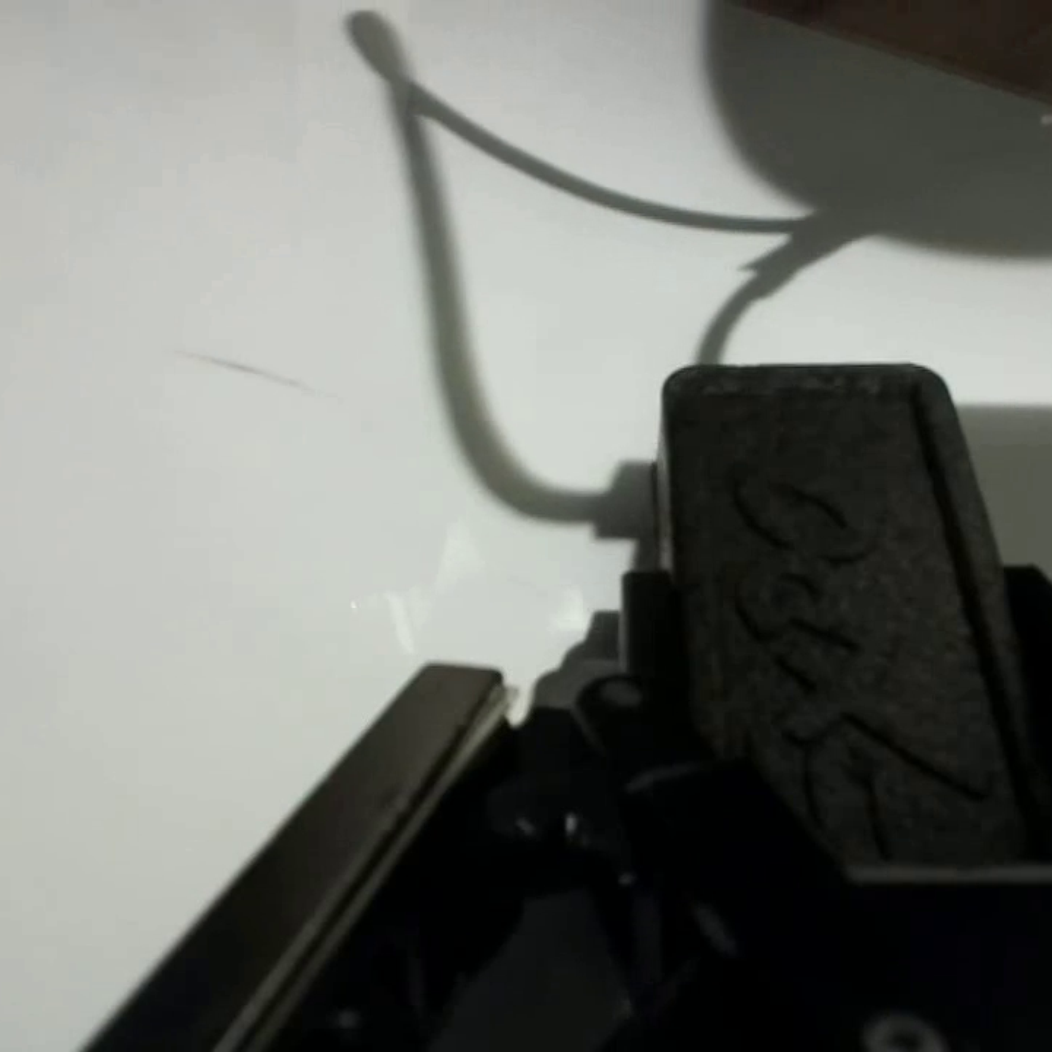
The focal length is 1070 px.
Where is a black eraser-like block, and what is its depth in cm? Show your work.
Location: (824, 531)
Edges: (684, 646), (1001, 586)
Apparent span = sqrt((1001 - 684)^2 + (646 - 586)^2) = 323 px
True span ≈ 4.5 cm
Depth = focal length * true span / apparent span = 1070 * 4.5 / 323 = 14.9 cm
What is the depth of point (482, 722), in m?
0.11
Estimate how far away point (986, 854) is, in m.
0.13
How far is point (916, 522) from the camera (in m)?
0.15
